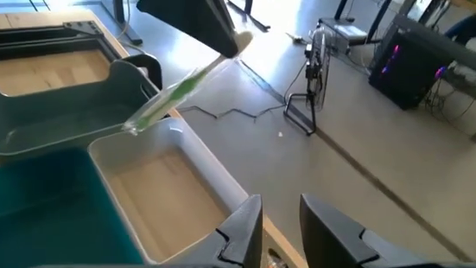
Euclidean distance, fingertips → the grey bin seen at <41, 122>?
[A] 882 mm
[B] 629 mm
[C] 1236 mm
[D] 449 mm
D
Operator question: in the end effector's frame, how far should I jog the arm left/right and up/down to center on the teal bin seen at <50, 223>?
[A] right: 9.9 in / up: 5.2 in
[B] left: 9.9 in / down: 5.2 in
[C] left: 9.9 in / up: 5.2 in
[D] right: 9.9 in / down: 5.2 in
B
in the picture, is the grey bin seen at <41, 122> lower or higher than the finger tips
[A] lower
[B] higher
B
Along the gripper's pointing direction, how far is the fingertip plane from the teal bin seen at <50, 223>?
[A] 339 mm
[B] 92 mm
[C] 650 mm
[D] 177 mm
D
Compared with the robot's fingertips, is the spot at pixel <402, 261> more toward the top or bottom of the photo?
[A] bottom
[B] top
A
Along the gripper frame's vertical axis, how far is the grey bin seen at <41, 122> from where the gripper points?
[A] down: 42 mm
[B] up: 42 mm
A
